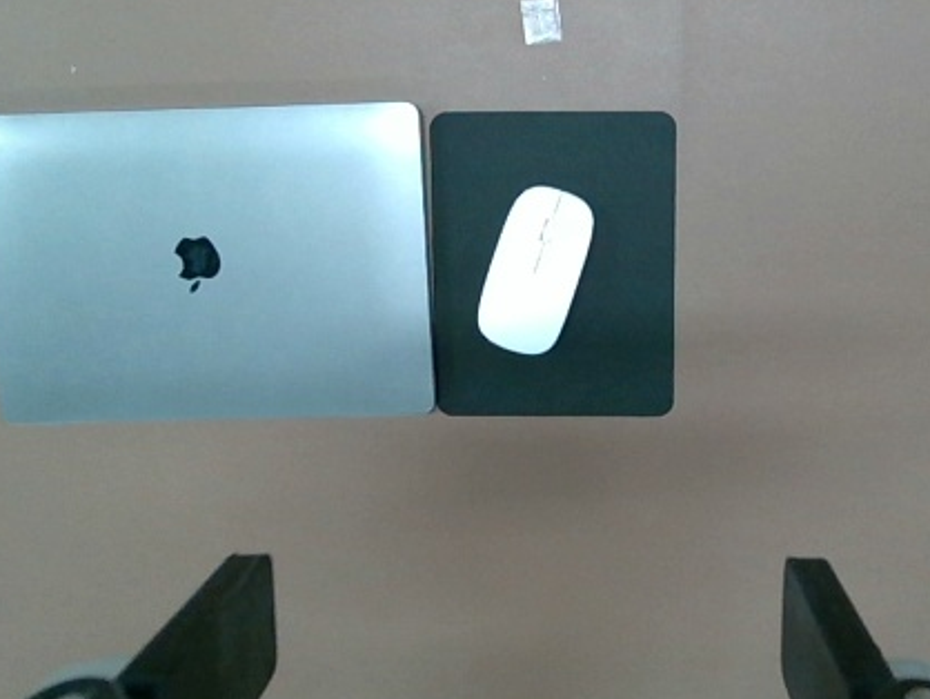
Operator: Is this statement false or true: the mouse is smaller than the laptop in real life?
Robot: true
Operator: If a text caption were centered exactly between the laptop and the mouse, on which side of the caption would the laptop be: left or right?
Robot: left
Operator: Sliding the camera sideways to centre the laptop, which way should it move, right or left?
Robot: left
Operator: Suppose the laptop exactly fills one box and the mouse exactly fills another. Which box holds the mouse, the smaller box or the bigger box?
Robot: the smaller box
